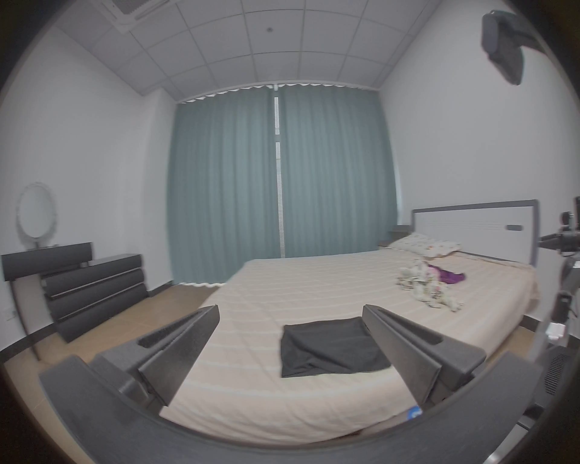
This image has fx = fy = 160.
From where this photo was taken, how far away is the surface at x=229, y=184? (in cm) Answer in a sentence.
Along the camera's viewing axis, the surface at x=229, y=184 is 191 centimeters out.
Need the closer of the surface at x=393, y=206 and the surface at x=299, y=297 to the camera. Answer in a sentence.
Of the surface at x=393, y=206 and the surface at x=299, y=297, the lower depth value goes to the surface at x=299, y=297.
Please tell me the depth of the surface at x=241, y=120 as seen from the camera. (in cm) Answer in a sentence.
Looking through the camera, the surface at x=241, y=120 is about 186 centimeters away.
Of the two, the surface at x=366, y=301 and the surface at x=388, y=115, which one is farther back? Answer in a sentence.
Between the surface at x=366, y=301 and the surface at x=388, y=115, the greater distance from the camera belongs to the surface at x=388, y=115.
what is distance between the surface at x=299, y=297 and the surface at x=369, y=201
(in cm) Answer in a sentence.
The distance from the surface at x=299, y=297 to the surface at x=369, y=201 is 176 centimeters.
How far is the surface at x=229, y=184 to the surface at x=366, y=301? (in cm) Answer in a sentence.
A string stretched from the surface at x=229, y=184 to the surface at x=366, y=301 would measure 194 centimeters.
